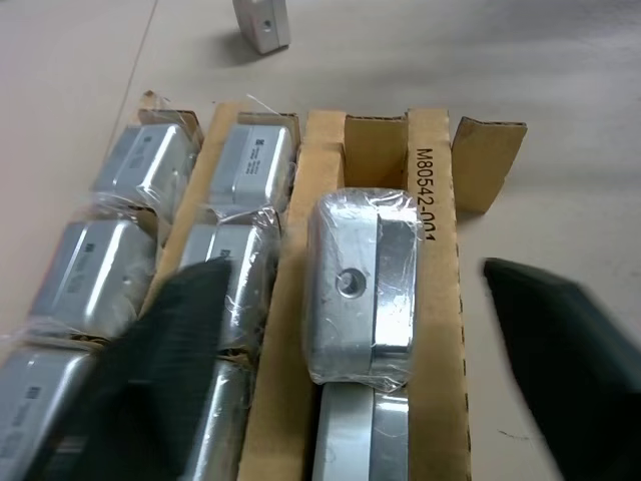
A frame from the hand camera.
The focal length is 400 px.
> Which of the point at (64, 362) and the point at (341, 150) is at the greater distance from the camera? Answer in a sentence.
The point at (341, 150) is the more distant one.
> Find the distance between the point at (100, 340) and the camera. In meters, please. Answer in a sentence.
That's 0.116 m.
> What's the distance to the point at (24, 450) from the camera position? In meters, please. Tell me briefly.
0.097 m from the camera.
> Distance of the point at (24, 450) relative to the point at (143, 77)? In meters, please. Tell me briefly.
Best guess: 0.224 m.
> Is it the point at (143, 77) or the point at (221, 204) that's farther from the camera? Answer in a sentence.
That's the point at (143, 77).
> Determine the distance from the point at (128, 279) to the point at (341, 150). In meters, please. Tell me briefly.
~0.091 m
